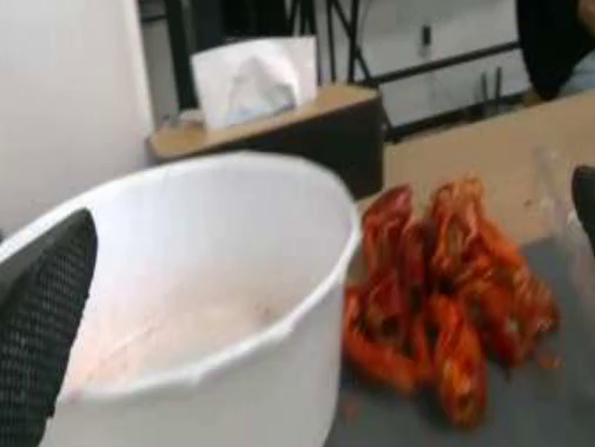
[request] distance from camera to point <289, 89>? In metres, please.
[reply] 0.584 m
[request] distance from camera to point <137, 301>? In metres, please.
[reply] 0.415 m
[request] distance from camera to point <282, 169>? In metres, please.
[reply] 0.408 m
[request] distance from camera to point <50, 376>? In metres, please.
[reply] 0.102 m
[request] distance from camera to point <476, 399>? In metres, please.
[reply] 0.330 m
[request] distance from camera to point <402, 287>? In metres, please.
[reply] 0.408 m
